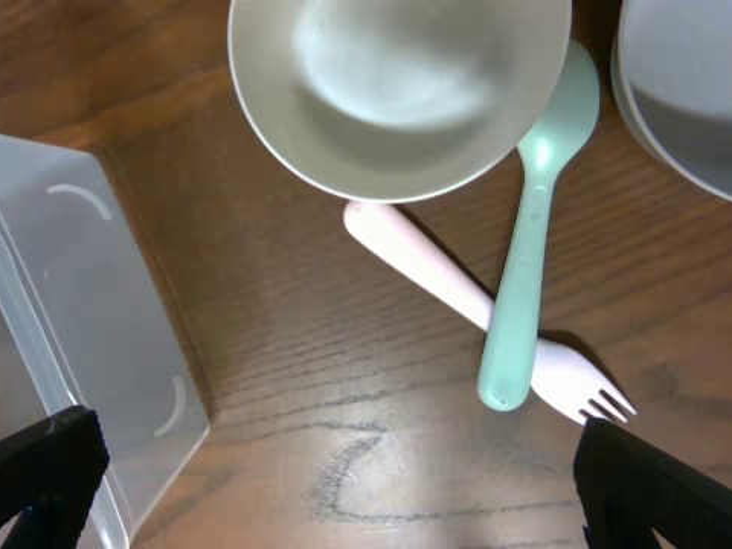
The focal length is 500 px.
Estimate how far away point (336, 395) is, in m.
0.246
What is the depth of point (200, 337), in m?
0.257
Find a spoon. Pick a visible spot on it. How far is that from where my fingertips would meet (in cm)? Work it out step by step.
Where the fingertips would meet: at (331, 454), depth ≈ 9.5 cm
Spoon: at (558, 134), depth ≈ 20.2 cm
Ahead = object depth − fingertip depth = 20.2 − 9.5 = 10.7 cm
Right of the fingertips ≈ 9.3 cm
Down from the fingertips ≈ -9.1 cm
Distance = √(ahead² + right² + down²) = √(10.7² + 9.3² + (-9.1)²) = 16.8 cm
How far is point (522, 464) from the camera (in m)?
0.232
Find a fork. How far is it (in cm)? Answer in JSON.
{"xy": [572, 386], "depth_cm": 21.7}
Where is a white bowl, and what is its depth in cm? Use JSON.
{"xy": [395, 89], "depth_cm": 21.9}
